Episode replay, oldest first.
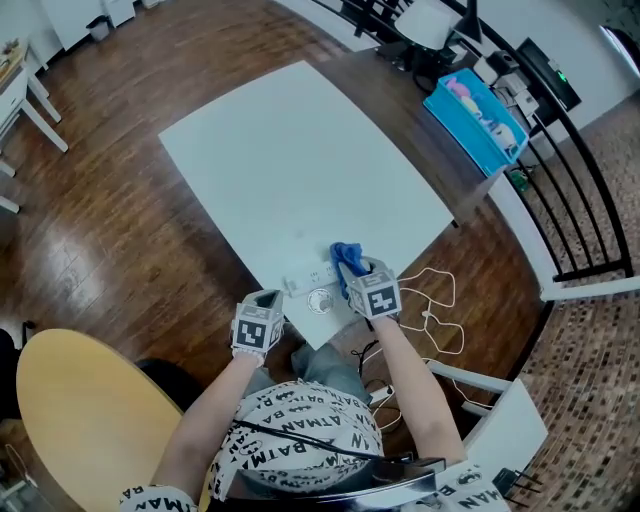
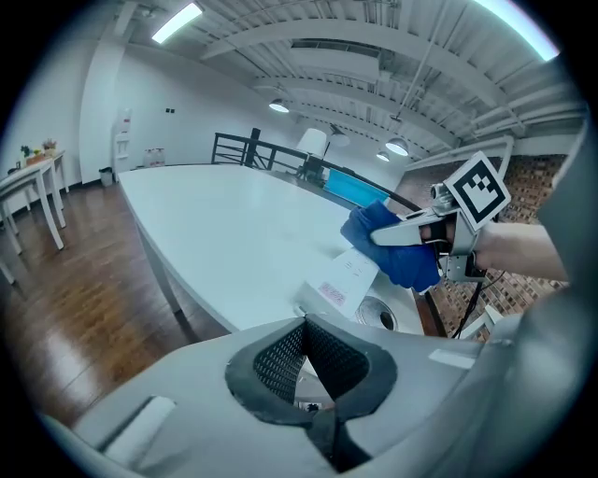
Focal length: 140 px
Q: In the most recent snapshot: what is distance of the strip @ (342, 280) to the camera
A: about 0.149 metres
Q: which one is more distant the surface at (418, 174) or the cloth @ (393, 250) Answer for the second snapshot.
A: the surface at (418, 174)
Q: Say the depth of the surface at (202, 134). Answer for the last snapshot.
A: about 2.601 metres
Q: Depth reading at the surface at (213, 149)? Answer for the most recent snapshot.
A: about 2.220 metres
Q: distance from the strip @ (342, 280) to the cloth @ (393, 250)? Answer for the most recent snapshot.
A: about 0.100 metres
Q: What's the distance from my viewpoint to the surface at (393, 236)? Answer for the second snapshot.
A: about 0.174 metres
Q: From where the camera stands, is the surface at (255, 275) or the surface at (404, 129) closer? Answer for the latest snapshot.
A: the surface at (255, 275)
